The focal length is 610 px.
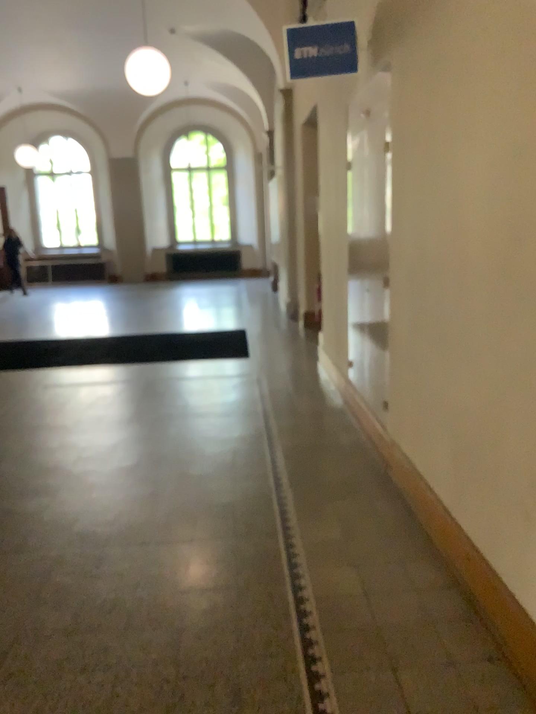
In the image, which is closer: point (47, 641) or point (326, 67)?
point (47, 641)

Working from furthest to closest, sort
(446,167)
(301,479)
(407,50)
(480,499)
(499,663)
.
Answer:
(301,479), (407,50), (446,167), (480,499), (499,663)

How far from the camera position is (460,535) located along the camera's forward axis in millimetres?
2334

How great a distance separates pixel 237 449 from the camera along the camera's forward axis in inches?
155

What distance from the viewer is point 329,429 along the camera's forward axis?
13.9 ft

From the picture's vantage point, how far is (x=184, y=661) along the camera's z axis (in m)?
2.03

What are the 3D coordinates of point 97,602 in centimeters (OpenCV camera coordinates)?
(-66, 99, 237)

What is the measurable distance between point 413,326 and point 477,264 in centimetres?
83

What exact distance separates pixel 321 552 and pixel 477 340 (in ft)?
3.84

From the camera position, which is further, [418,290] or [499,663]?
[418,290]

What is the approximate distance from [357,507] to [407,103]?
6.44 feet

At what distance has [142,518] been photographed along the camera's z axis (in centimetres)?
304

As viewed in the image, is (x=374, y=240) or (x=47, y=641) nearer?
(x=47, y=641)

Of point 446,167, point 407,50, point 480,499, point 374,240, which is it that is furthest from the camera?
point 374,240

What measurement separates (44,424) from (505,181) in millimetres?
3794

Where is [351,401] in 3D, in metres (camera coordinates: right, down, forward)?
(0.61, 0.38, 4.36)

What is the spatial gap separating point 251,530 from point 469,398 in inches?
48.7

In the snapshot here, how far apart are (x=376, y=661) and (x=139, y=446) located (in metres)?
2.42

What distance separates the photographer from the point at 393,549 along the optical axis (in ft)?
8.71

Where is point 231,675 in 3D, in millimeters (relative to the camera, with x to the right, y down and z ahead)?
(-113, 1054, 1959)

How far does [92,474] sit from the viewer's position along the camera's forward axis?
11.8ft

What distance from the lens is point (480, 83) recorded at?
1979mm

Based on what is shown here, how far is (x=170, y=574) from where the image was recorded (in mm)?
2535
